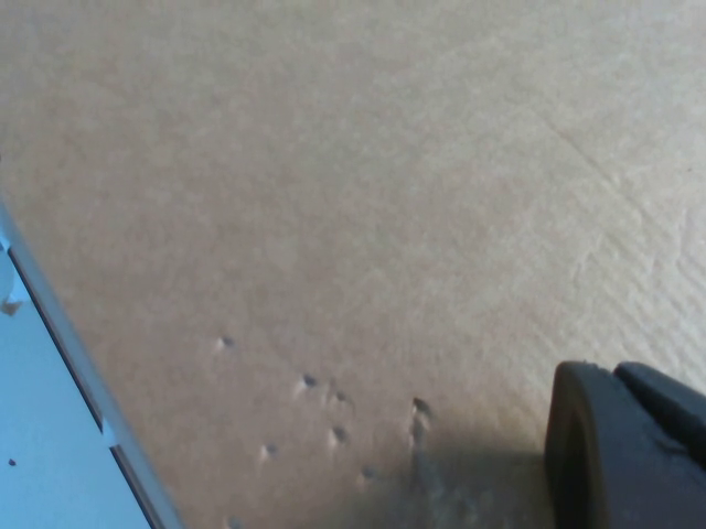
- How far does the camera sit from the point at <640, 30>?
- 18 cm
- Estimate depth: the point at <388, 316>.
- 13 cm
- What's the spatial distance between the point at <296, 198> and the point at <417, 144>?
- 3 cm
